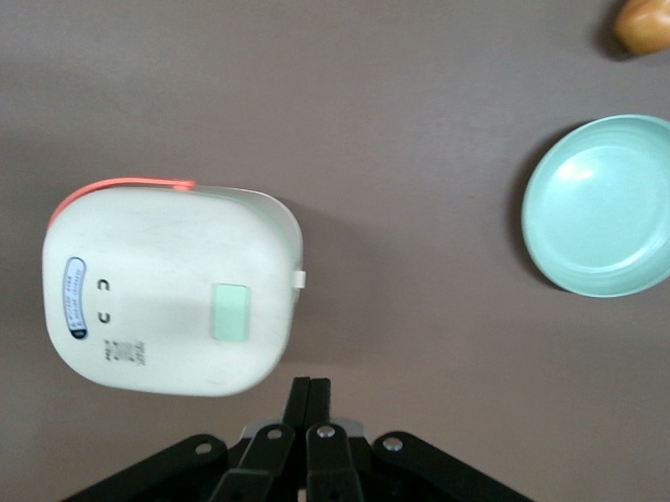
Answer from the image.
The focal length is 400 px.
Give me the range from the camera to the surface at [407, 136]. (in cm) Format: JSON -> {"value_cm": 43.9}
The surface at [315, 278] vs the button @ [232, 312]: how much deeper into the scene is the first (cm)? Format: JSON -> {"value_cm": 18.0}
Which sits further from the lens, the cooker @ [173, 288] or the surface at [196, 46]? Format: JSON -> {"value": "surface at [196, 46]"}
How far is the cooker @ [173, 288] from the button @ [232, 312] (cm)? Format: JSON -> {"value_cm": 4.5}
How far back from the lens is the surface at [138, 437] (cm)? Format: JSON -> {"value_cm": 51.3}
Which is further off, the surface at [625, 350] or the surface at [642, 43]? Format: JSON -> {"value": "surface at [625, 350]"}
